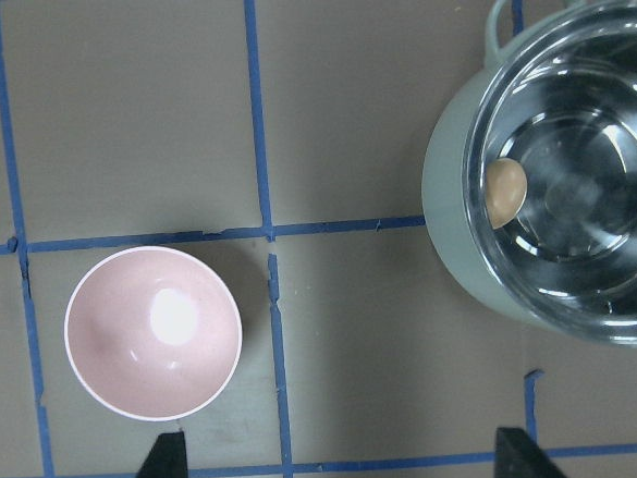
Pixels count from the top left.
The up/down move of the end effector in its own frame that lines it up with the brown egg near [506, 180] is 9.9 centimetres up.
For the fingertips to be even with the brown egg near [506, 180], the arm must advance 27.4 centimetres.
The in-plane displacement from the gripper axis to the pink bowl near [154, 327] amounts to 15.3 centimetres left and 4.0 centimetres down.
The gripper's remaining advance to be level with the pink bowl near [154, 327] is 33.0 centimetres.
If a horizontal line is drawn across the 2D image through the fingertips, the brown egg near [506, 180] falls above it.
